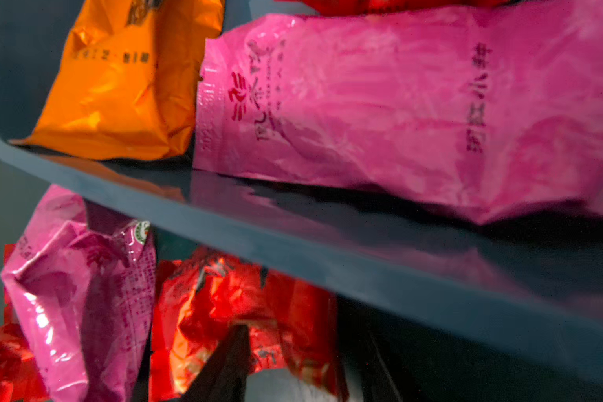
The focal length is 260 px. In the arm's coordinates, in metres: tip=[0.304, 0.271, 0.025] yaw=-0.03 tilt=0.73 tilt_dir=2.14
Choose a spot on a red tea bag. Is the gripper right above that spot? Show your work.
Red tea bag: at (239, 309)
Where the gripper would land: (292, 346)
Error right in the image ≈ -0.013 m
Error up in the image ≈ 0.014 m
Image right, in the arm's axes = (cos(yaw), sin(yaw)) = (cos(-0.03), sin(-0.03)) = (1.000, -0.030)
Image up, in the arm's axes = (-sin(yaw), cos(yaw)) = (0.030, 1.000)
Move = error right · image right + error up · image up = -0.013 · (1.000, -0.030) + 0.014 · (0.030, 1.000) = (-0.013, 0.014) m
Target = tip + move = (0.304, 0.271) + (-0.013, 0.014) = (0.291, 0.285) m
Distance to move = √((-0.013)² + 0.014²) = 0.019 m
Lined up (within 0.02 m)? 0.019 < 0.02, so yes
